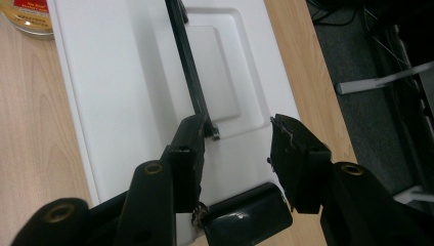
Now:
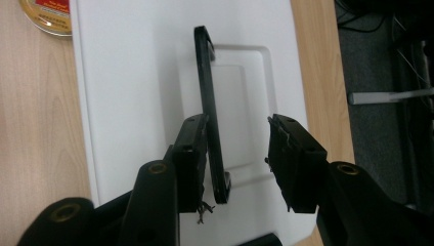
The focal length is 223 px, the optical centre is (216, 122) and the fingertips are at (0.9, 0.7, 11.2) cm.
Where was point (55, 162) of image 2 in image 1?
[47, 158]
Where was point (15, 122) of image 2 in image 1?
[3, 122]
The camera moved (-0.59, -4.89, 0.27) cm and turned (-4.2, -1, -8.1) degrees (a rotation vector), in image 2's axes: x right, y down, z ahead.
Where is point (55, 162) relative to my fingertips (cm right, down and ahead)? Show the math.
Same point in image 1: (47, 158)
Lens distortion: small
With the camera's turn undone = (47, 158) rotated by (4.2, 1, 8.1) degrees = (52, 118)
Disparity in y = 118 - 162 = -44 px
Pixels from centre = 118 - 122 = -4 px
Depth = (focal length * move down - pixels from centre * move ahead) / disparity = (223 * (-4.89) - (-4) * 0.27) / (-44) = (-1090.47 - (-1.08)) / (-44) = -1089.39 / (-44) = 24.8 cm
Right of the camera ≈ -18.1 cm
Down from the camera ≈ 4.5 cm
Offset = (right, down, depth) - fingertips = (-18.1, 4.5, 24.8) - (0.9, 0.7, 11.2) = (-19.0, 3.8, 13.6) cm
Between the fingers? no
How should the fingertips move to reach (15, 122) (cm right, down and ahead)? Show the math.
Same point in image 1: (3, 122)
Lens distortion: small
With the camera's turn undone = (3, 122) rotated by (4.2, 1, 8.1) degrees = (12, 76)
Disparity in y = 76 - 122 = -46 px
Pixels from centre = 76 - 122 = -46 px
Depth = (focal length * move down - pixels from centre * move ahead) / disparity = (223 * (-4.89) - (-46) * 0.27) / (-46) = (-1090.47 - (-12.42)) / (-46) = -1078.05 / (-46) = 23.4 cm
Right of the camera ≈ -21.3 cm
Down from the camera ≈ 0.0 cm
Offset = (right, down, depth) - fingertips = (-21.3, 0.0, 23.4) - (0.9, 0.7, 11.2) = (-22.2, -0.7, 12.2) cm
Between the fingers? no
